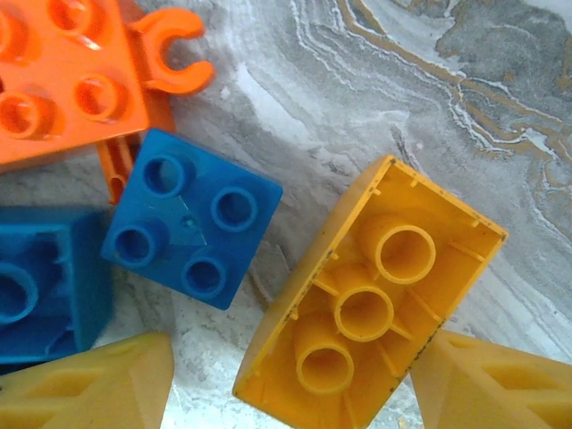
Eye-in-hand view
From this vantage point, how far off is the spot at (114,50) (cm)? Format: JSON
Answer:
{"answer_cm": 7.1}
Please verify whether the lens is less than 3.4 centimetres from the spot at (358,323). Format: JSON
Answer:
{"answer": false}
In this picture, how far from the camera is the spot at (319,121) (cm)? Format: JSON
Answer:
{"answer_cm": 9.2}
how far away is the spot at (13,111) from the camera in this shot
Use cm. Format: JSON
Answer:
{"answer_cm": 7.2}
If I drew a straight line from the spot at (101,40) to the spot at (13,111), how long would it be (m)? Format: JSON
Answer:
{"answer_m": 0.024}
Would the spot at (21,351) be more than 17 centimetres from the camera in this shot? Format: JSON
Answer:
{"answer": false}
